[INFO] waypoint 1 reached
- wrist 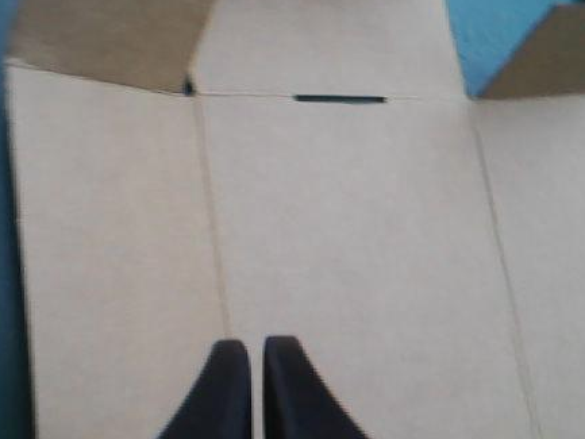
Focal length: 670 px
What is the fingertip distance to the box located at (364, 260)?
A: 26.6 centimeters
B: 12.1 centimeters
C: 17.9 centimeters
A
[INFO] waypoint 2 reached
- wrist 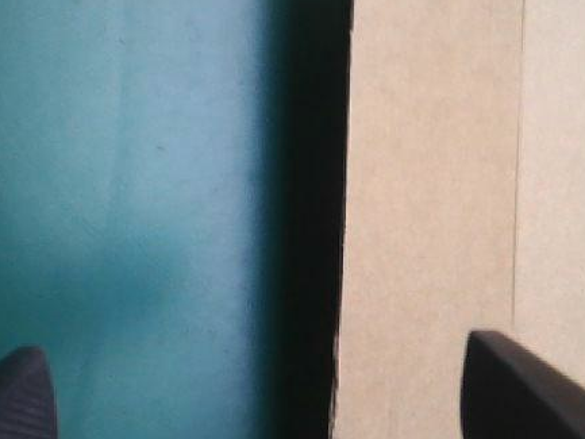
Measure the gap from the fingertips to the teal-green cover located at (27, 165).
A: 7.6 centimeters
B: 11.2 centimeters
B
